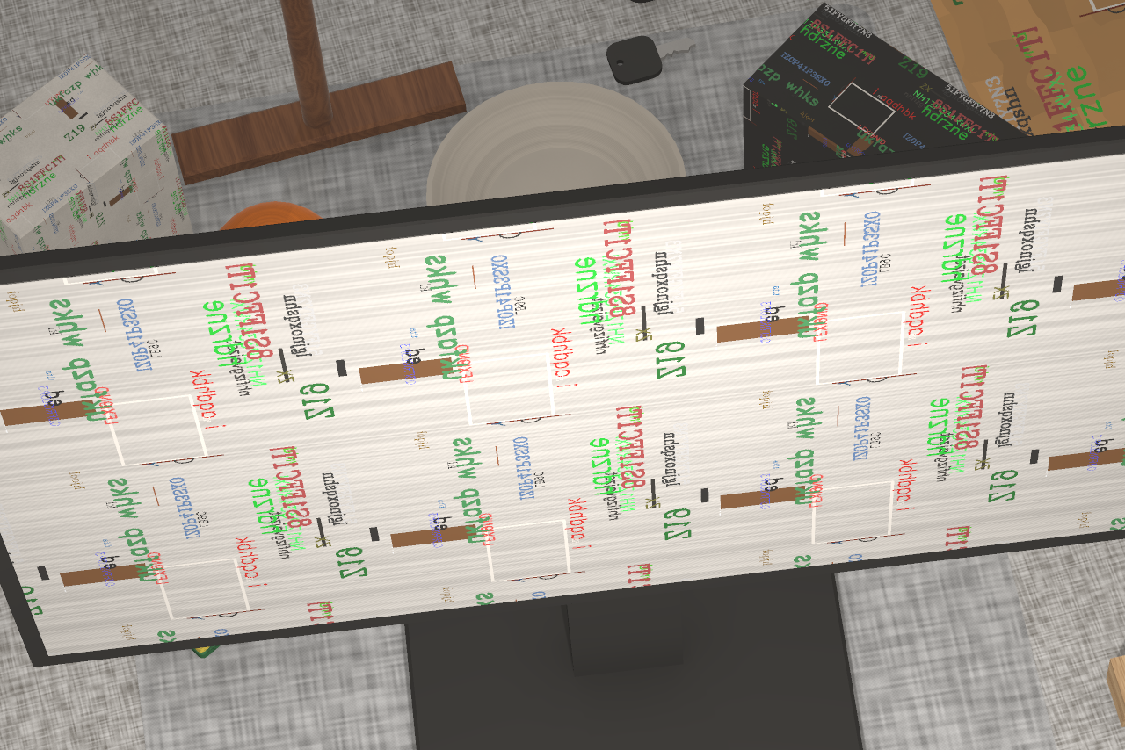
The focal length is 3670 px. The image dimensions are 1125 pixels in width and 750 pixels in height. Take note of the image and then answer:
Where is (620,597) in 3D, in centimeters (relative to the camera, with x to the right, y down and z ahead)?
(2.7, 10.6, 174.8)

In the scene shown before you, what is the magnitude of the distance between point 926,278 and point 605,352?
0.139 meters

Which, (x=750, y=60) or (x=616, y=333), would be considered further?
(x=750, y=60)

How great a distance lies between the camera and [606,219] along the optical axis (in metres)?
1.456

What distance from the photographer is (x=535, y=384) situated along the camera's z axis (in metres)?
1.563

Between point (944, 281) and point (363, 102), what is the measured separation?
572 mm

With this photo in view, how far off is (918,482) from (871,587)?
20.0 centimetres

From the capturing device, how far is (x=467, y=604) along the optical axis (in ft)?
5.694

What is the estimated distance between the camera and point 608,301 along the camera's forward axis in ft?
4.956

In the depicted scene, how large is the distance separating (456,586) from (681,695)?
17.0cm

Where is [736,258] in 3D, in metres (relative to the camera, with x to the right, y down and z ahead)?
(0.071, -0.047, 1.492)

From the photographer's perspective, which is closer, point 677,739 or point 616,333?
point 616,333

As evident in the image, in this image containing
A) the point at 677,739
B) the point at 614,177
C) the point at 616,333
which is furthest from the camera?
the point at 614,177

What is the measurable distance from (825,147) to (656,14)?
32.0cm

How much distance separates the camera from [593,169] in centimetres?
199.8

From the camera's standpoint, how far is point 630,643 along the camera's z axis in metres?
1.814

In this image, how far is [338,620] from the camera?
5.694ft

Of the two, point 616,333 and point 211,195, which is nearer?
point 616,333

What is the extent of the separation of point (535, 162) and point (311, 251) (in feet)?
1.836

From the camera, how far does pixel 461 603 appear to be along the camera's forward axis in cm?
173.4

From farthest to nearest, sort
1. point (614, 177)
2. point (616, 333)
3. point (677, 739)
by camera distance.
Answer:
point (614, 177)
point (677, 739)
point (616, 333)

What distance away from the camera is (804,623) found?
6.066 ft

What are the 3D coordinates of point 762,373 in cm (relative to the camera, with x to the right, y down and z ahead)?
(8.6, -0.1, 157.6)
